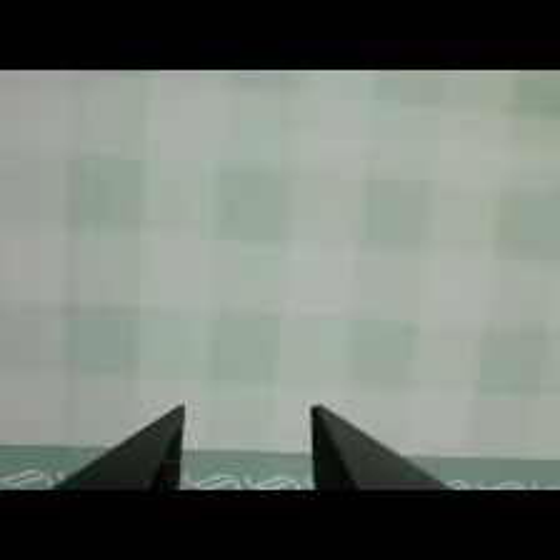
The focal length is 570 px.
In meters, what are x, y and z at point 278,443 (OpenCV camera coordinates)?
(0.021, 0.080, 0.344)

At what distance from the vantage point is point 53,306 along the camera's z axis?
12.73 inches

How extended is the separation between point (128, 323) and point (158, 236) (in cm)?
5.3

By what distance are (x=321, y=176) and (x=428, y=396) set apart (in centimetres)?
14.8

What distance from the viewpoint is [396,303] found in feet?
1.122

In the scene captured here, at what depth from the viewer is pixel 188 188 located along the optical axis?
323 millimetres

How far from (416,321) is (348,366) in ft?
0.160

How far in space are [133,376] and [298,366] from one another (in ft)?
0.318

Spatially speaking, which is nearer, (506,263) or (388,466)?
(388,466)

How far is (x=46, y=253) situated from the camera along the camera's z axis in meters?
0.320

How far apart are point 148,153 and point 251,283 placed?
0.093 meters

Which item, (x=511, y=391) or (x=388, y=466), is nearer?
(x=388, y=466)

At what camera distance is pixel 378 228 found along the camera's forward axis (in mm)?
336

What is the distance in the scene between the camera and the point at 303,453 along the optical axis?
34.5 cm

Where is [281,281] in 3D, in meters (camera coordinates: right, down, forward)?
(0.022, -0.017, 0.334)

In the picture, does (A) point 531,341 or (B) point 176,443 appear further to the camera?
(A) point 531,341

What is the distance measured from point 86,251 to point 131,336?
54mm

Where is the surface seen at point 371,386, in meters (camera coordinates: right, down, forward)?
(0.077, 0.045, 0.346)

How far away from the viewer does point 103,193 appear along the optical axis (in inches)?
12.54

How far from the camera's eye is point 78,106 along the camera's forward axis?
311mm

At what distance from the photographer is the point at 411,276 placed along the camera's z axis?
1.118 ft
